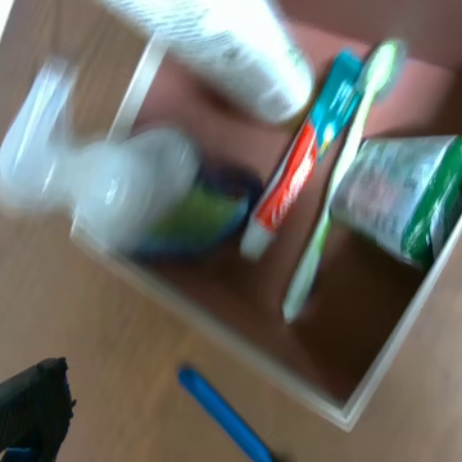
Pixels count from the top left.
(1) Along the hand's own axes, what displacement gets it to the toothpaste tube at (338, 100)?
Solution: 51 millimetres to the right; 30 millimetres up; 210 millimetres forward
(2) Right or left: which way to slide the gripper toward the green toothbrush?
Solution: right
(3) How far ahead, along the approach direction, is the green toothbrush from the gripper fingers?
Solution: 209 millimetres
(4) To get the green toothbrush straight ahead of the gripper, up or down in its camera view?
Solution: up
